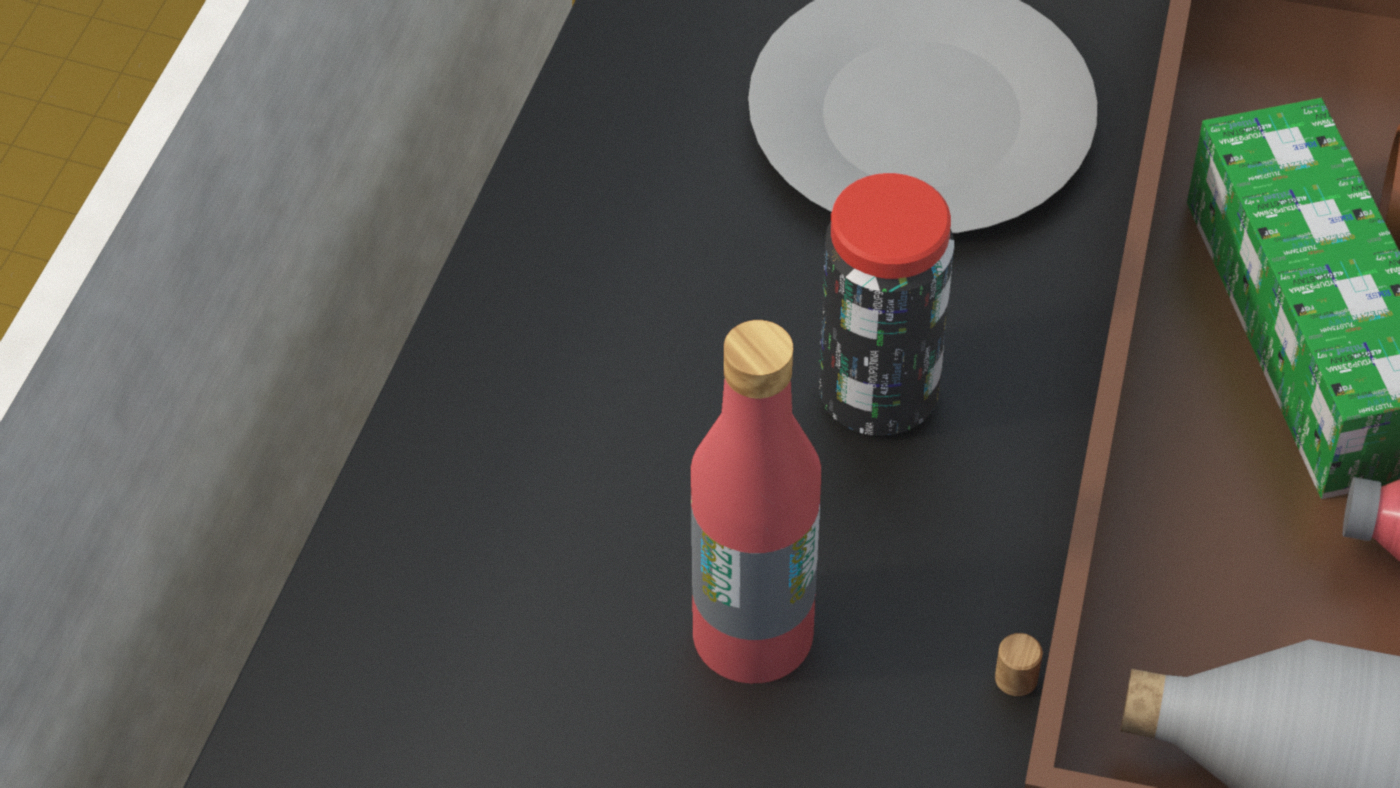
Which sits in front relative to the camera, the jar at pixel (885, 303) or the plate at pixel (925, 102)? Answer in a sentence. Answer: The jar is nearer.
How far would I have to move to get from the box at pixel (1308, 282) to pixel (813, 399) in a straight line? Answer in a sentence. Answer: The distance is about 0.26 meters.
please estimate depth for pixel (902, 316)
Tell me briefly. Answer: Depth: 1.45 meters.
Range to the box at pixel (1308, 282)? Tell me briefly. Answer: 1.50 meters, roughly.
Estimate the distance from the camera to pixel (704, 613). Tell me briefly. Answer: Around 1.42 meters.
